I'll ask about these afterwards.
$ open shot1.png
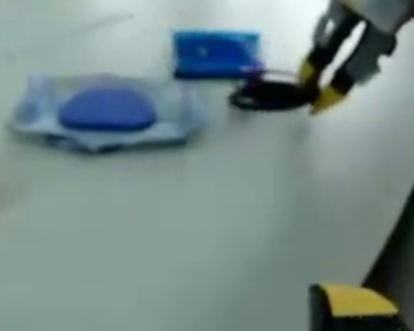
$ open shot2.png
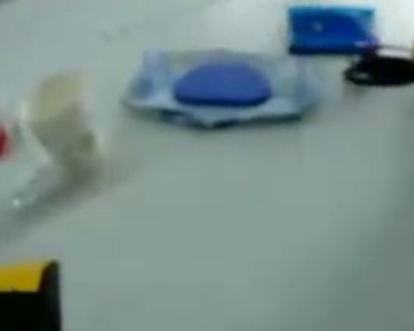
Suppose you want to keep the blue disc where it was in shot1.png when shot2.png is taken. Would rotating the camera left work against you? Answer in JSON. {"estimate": "yes"}
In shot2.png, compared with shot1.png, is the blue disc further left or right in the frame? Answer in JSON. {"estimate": "right"}
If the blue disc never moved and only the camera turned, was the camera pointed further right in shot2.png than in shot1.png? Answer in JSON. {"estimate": "no"}
